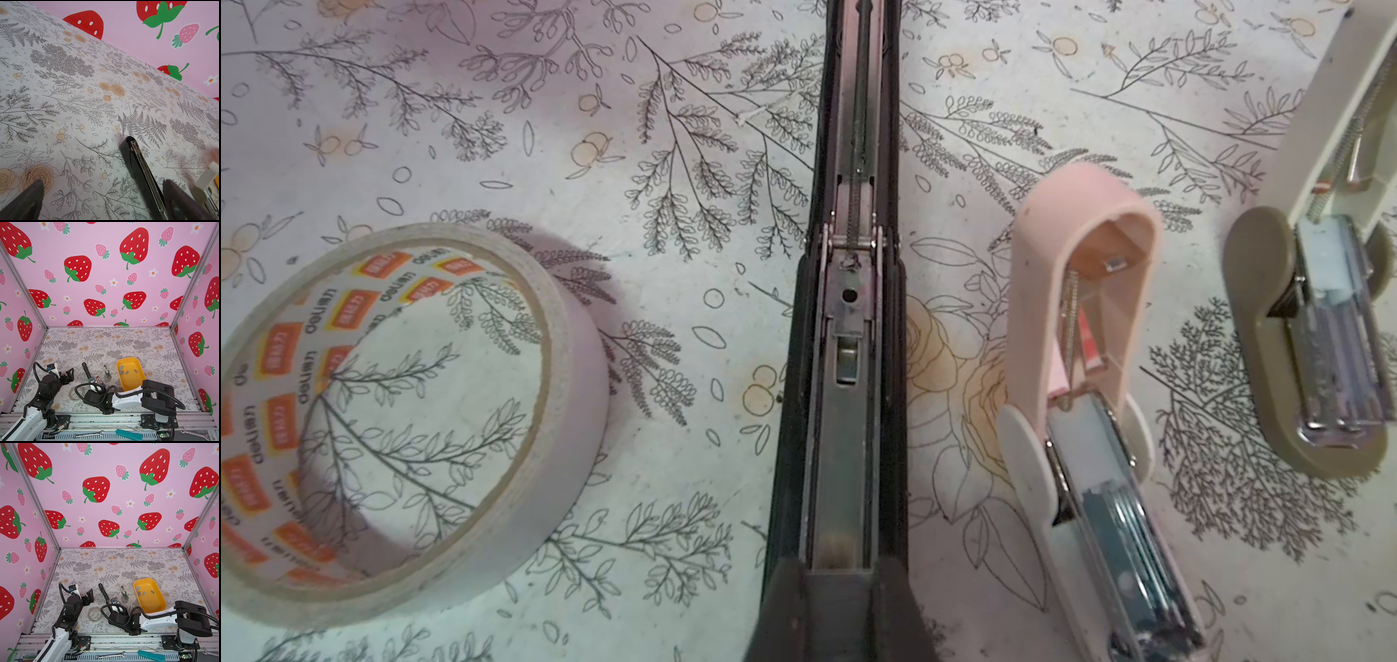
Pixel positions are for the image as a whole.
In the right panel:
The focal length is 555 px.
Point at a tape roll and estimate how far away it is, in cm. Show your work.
Position in the image: (574, 412)
Opposite edges: (251, 311), (520, 565)
Apparent size = √((520 - 251)² + (565 - 311)²) = 370 px
Actual size ≈ 9.3 cm
Distance from the camera = focal length · actual size / apparent size = 555 · 9.3 / 370 = 13.9 cm
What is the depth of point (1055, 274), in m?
0.097
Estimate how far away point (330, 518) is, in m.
0.145
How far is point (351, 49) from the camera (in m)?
0.208
